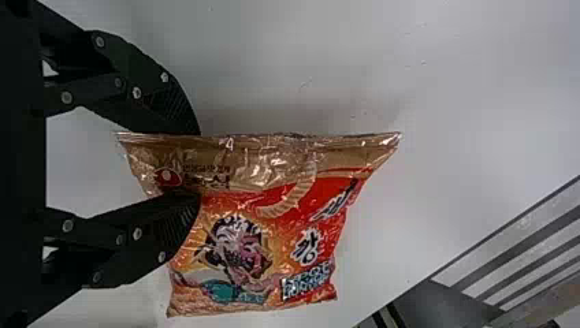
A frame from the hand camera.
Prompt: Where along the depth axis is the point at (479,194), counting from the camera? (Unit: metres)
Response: Maybe 0.379 m.

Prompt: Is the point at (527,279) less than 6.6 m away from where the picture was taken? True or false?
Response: true

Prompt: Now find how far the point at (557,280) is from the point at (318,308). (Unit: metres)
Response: Around 5.578 m, point to point.

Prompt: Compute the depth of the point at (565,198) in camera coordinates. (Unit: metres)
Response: 2.499 m, roughly.

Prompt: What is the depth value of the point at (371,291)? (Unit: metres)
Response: Approximately 0.463 m.

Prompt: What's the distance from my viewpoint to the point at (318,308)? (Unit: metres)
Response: That's 0.450 m.

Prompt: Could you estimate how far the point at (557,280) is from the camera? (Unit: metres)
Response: 4.278 m or so.

